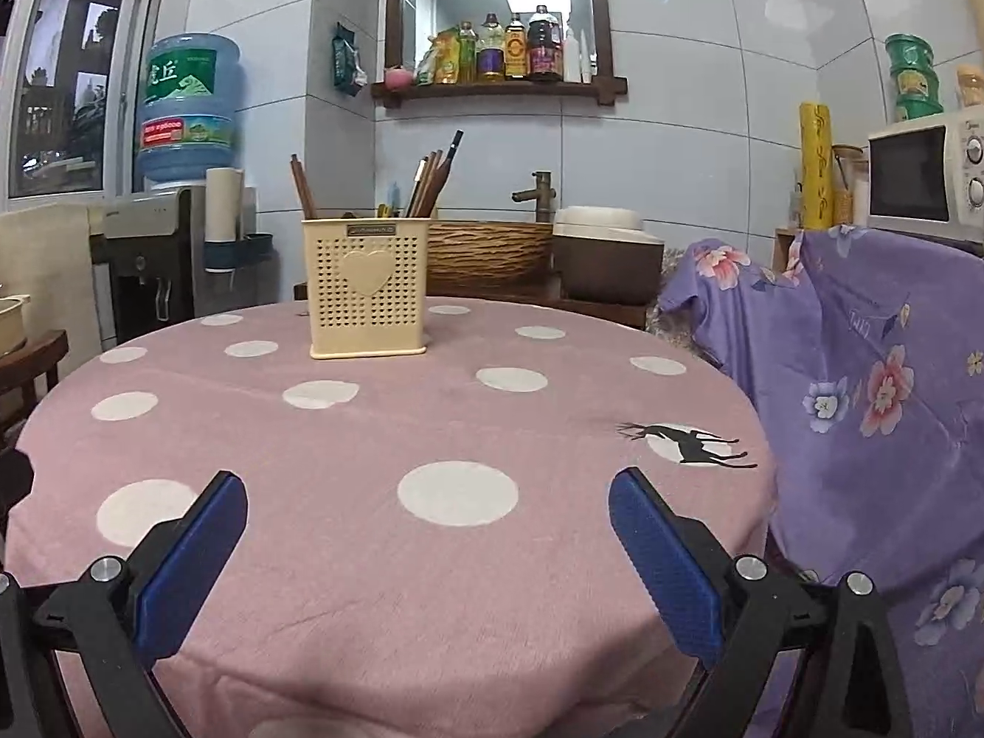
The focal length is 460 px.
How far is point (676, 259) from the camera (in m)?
0.863
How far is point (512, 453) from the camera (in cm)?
30.0
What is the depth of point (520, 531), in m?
0.220
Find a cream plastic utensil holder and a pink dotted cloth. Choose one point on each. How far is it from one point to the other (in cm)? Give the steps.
Cream plastic utensil holder: at (366, 265), depth ≈ 47.8 cm
Pink dotted cloth: at (428, 604), depth ≈ 17.3 cm
Difference across the image ≈ 20.7 cm
Depth difference = 47.8 - 17.3 = 30.5 cm
Distance = sqrt(difference across the image^2 + depth difference^2) = sqrt(20.7^2 + 30.5^2) = 36.9 cm
